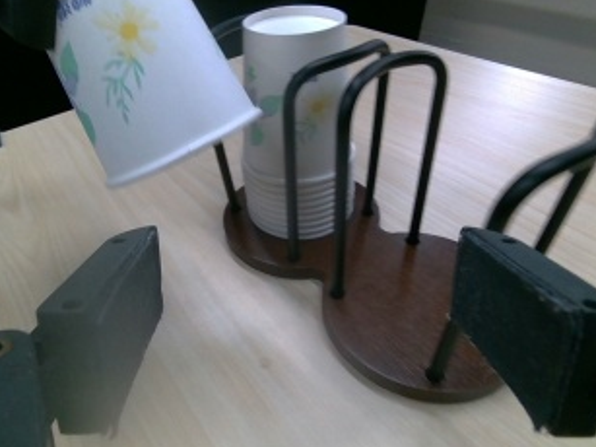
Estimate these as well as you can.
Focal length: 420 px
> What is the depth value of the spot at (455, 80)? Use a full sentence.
The spot at (455, 80) has a depth from the camera of 478 mm.
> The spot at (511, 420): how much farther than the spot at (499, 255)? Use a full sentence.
The spot at (511, 420) is more remote from the camera than the spot at (499, 255) by 107 mm.
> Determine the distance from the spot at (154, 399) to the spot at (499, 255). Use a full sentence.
The segment joining the spot at (154, 399) and the spot at (499, 255) has a length of 180 mm.
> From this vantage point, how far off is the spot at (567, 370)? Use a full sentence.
The spot at (567, 370) sits 68 mm from the camera.
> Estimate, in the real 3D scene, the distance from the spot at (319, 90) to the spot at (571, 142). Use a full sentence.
The vector from the spot at (319, 90) to the spot at (571, 142) has a length of 266 mm.
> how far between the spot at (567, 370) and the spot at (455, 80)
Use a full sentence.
Between the spot at (567, 370) and the spot at (455, 80), the distance is 466 mm.
